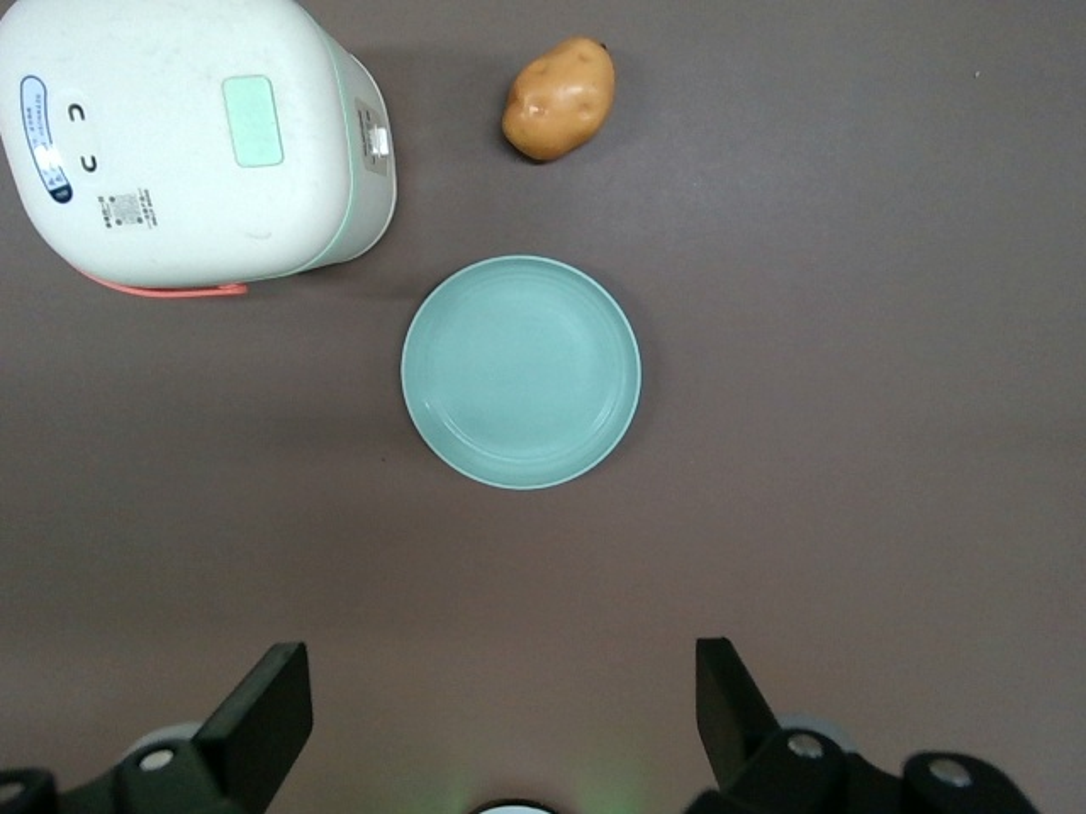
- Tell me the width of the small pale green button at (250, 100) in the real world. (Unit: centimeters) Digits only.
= 2.6
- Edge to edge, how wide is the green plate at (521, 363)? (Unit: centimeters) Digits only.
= 19.8
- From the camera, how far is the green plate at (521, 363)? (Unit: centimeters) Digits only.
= 55.2
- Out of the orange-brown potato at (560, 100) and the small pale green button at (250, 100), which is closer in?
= small pale green button
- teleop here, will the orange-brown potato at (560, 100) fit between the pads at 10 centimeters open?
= yes
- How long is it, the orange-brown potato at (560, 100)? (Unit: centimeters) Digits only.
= 9.1
